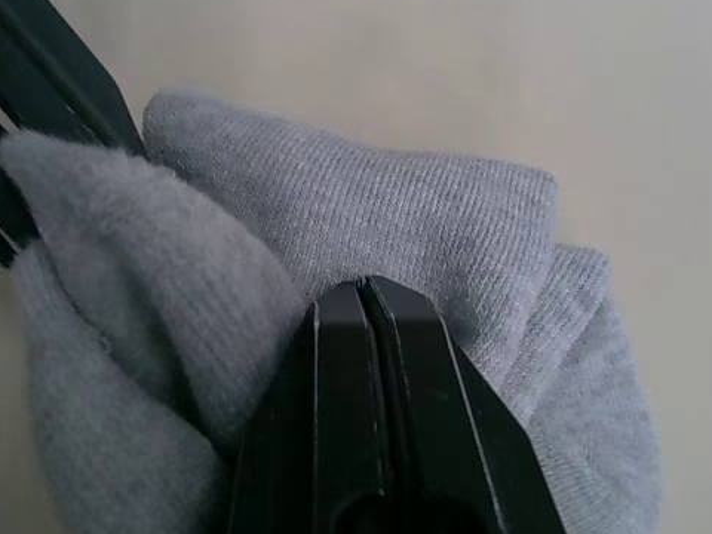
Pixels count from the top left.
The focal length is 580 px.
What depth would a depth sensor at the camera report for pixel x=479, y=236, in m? 0.097 metres.
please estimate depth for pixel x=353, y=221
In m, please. 0.097 metres.
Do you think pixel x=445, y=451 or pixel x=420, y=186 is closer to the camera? Pixel x=445, y=451.
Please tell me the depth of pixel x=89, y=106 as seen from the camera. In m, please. 0.086 metres.
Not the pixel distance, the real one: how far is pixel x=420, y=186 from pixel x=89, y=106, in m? 0.055 metres.
